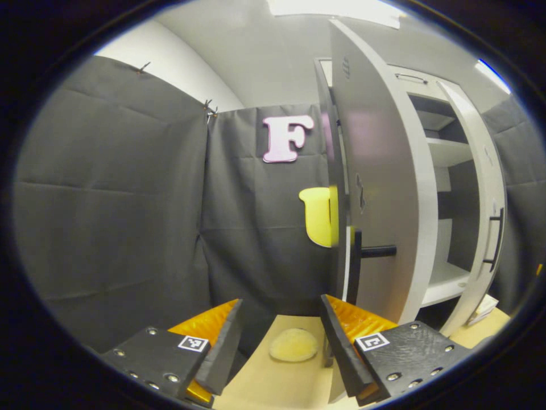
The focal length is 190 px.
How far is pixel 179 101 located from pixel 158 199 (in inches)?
24.41

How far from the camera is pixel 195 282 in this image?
2.567 feet

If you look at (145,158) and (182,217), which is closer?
(145,158)

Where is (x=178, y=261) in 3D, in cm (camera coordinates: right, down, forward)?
(-43.3, 28.8, 71.1)

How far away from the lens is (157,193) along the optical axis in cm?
65.7

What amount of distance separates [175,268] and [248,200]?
1.646ft

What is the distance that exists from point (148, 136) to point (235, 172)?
47.5cm

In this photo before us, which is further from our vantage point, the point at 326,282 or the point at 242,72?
the point at 242,72

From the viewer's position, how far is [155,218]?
633mm

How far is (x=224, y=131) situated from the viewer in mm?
916

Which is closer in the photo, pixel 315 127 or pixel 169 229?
pixel 169 229

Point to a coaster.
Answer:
[293, 344]

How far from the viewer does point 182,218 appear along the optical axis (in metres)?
0.789

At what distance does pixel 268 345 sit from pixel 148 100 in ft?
4.170

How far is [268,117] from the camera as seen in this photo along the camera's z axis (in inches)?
35.06

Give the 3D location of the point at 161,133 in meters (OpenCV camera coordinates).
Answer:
(-0.516, -0.373, 0.661)

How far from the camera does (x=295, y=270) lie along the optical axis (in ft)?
2.635

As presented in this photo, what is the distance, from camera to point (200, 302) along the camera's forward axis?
76.8 centimetres
